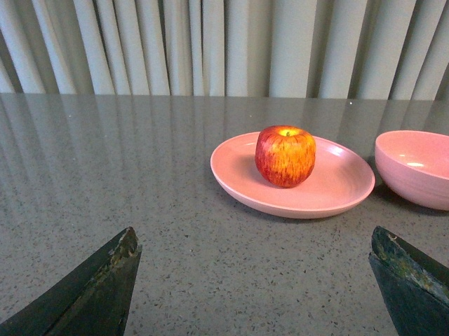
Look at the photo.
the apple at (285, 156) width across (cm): 6.7
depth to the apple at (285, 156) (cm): 30.0
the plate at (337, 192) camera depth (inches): 13.0
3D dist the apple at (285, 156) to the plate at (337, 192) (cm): 8.4
